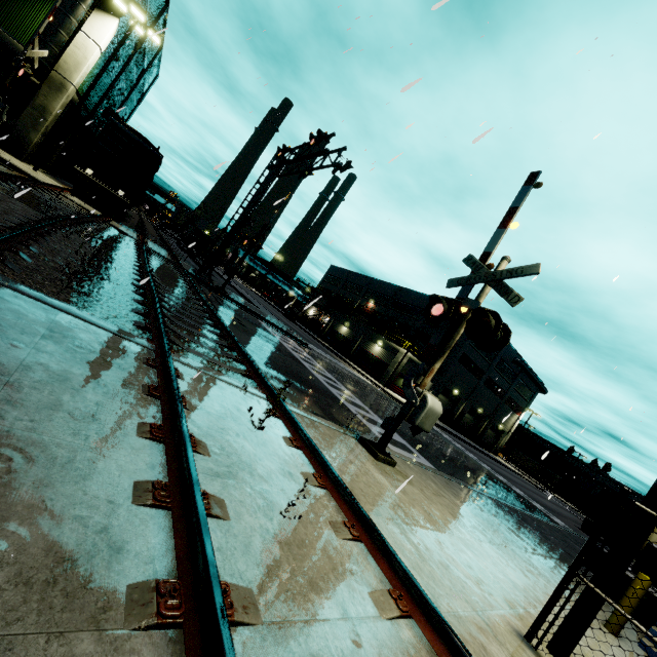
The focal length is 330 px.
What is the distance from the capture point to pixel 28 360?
2.82m

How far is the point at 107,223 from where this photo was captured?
16.5 meters

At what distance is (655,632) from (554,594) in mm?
5524

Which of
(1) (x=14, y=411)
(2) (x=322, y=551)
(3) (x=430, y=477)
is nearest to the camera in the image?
(1) (x=14, y=411)

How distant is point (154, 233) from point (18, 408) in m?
38.1

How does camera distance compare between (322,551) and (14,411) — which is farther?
(322,551)

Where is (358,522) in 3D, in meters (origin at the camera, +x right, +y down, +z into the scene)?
(0.33, 2.13, 3.62)

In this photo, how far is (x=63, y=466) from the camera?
2084 mm

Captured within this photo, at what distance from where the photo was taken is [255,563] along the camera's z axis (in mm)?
2330

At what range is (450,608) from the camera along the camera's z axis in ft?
11.0

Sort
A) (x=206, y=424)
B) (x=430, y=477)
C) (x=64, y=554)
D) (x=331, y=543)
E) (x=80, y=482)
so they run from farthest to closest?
(x=430, y=477) > (x=206, y=424) > (x=331, y=543) > (x=80, y=482) > (x=64, y=554)

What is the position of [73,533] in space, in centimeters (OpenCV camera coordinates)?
(-136, 109, 175)

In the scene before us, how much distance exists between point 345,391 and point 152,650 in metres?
14.4

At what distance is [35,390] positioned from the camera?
2.55 m

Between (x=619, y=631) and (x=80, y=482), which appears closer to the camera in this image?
(x=80, y=482)

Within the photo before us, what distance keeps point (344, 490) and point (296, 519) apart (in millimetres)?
963

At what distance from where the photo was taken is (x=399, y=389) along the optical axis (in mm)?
39406

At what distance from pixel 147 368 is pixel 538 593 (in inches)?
278

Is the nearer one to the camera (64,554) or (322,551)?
(64,554)

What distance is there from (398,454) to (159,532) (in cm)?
742

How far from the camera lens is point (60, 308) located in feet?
13.4

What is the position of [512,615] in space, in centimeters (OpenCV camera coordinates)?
(231, 359, 411)

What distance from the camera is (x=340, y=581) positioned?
271 cm
